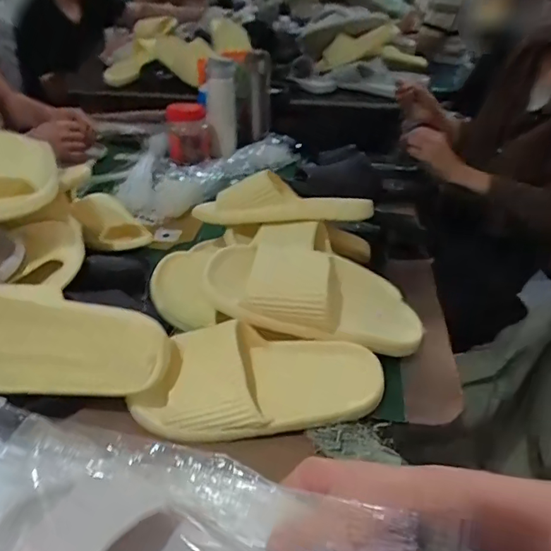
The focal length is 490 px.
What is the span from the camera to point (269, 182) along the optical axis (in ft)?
2.107

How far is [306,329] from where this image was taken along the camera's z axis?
1.747 feet

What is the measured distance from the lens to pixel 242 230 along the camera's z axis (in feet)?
2.229

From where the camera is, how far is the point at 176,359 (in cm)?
49.1

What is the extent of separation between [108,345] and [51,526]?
0.162 m

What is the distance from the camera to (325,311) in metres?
0.519

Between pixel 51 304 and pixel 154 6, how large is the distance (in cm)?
243.8

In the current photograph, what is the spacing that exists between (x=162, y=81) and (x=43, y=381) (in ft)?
3.692

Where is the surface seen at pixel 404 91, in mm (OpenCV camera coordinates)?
(303, -435, 1156)

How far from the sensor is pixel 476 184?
0.952 m

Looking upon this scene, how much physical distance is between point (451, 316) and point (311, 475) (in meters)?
0.928

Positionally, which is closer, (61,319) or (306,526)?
(306,526)

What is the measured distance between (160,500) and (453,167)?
79.6 cm

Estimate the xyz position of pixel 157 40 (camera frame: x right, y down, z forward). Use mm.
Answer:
(-403, -798, 1667)

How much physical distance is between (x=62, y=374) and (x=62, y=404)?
0.134ft

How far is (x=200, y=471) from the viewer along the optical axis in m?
0.409

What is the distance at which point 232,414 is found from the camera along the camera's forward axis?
48.7 cm

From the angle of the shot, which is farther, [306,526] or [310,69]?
[310,69]

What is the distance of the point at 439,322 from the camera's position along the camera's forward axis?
0.708m

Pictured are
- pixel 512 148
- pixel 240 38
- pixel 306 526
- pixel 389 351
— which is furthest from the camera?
pixel 240 38

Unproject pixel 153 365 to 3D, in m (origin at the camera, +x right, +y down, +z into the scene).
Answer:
(-0.120, 0.088, 0.480)

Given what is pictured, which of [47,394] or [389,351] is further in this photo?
[389,351]

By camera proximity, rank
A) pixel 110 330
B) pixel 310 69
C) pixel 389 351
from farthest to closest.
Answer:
pixel 310 69
pixel 389 351
pixel 110 330
